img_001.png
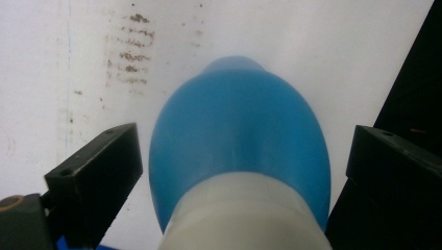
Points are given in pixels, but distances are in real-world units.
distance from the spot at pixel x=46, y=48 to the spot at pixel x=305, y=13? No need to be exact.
0.24 m
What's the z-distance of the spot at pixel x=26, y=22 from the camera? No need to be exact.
0.20 m
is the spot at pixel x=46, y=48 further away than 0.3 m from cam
no
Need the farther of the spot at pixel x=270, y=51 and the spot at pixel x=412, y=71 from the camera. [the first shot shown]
the spot at pixel x=412, y=71
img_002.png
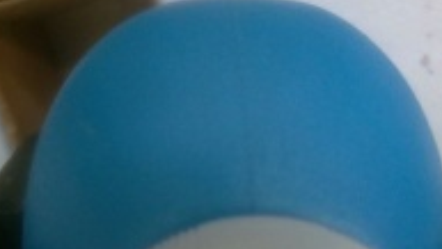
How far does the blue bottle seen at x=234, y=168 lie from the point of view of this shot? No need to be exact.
0.08 m
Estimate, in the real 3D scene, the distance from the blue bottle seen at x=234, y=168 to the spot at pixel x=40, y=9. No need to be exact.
0.27 m
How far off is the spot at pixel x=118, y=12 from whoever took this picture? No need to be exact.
0.40 m
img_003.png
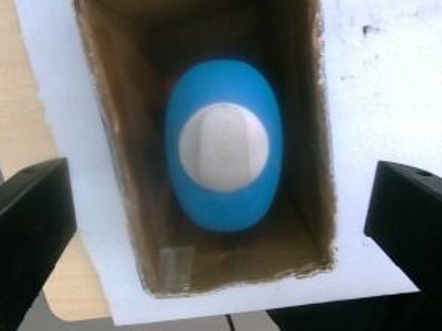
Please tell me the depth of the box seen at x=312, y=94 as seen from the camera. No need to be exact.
0.15 m
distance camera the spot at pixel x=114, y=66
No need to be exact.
0.16 m
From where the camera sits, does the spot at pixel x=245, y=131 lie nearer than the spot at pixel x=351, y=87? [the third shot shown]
yes
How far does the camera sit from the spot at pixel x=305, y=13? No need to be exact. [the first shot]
0.19 m
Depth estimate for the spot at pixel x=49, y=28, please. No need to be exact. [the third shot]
0.30 m
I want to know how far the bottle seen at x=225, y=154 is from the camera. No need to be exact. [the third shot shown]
0.12 m
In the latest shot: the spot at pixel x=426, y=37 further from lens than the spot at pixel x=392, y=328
no
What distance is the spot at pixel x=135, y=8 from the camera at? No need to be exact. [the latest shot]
0.18 m
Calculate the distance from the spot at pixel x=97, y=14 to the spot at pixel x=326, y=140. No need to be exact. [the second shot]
0.35 m
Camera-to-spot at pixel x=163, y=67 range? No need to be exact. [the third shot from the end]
0.21 m
